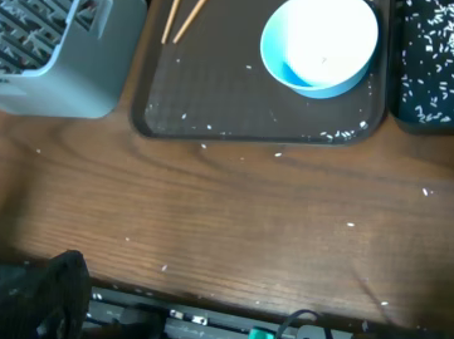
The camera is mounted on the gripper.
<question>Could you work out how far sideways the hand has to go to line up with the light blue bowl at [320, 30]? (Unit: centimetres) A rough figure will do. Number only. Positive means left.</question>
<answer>-4</answer>
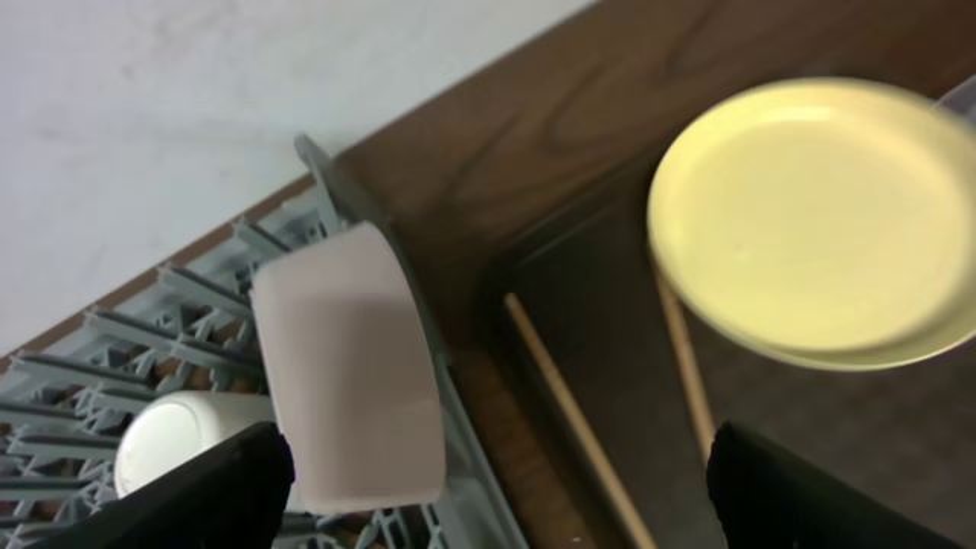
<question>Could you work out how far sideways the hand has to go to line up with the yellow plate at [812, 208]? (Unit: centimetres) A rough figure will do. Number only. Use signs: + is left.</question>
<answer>-19</answer>
